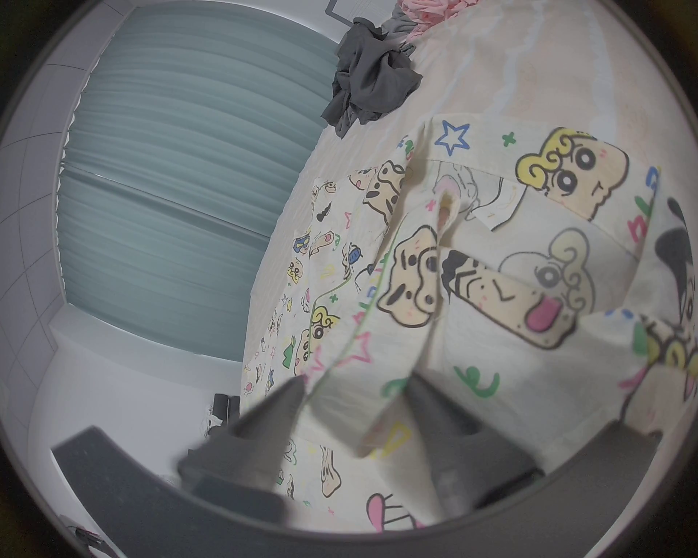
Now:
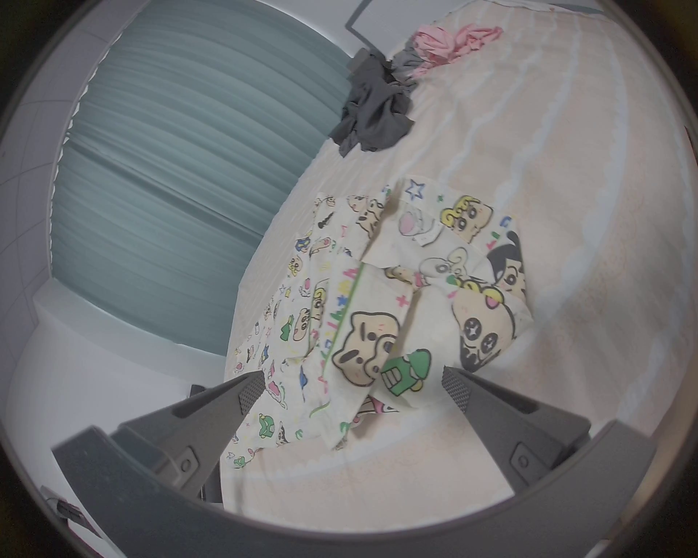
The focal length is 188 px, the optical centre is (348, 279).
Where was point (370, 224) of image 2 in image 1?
[386, 201]
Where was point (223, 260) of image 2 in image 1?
[233, 267]
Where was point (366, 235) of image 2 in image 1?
[382, 219]
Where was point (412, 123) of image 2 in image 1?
[420, 76]
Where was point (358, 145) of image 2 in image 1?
[356, 121]
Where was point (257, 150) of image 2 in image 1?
[254, 151]
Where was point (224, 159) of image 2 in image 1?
[221, 165]
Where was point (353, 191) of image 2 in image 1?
[356, 168]
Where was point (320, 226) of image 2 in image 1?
[319, 218]
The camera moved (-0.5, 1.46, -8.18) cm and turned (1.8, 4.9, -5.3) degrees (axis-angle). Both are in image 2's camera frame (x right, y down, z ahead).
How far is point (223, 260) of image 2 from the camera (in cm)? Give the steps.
In image 1: (233, 267)
Lens distortion: too large to triangulate
Depth by eye ≈ 149.2 cm
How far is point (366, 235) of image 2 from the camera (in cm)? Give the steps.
In image 1: (382, 219)
Lens distortion: small
With the camera's turn undone = (382, 219) rotated by (-1.8, -4.9, 5.3) degrees = (370, 229)
Shift in y = 229 - 235 = -6 px, too small to triangulate
Depth by eye ≈ 21.4 cm
